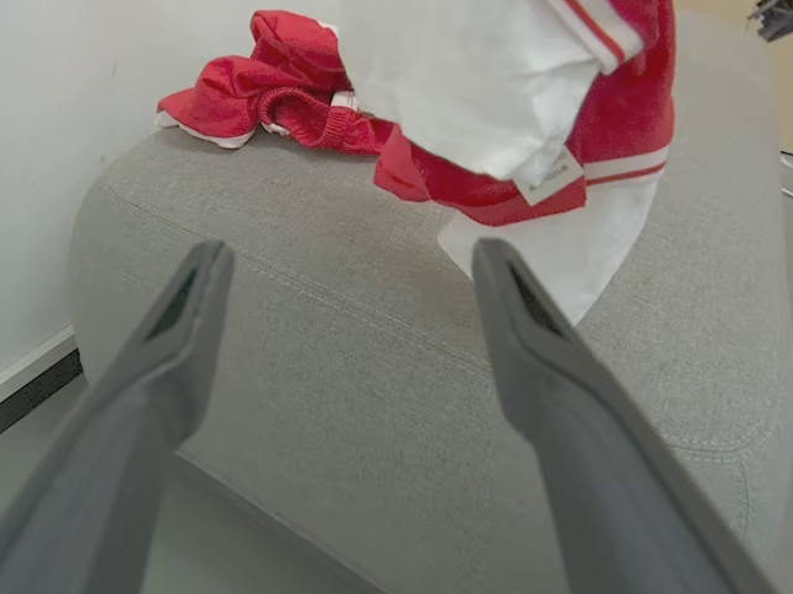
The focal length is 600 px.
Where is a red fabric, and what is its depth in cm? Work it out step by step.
Pixel: (273, 87)
Edge pixels: (275, 124), (288, 13)
Apparent size = √((288 − 275)² + (124 − 13)²) = 112 px
Actual size ≈ 8.9 cm
Distance = focal length × actual size / apparent size = 600 × 8.9 / 112 = 47.7 cm
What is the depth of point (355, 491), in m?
0.410
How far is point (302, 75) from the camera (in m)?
0.485
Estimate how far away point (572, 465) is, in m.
0.070
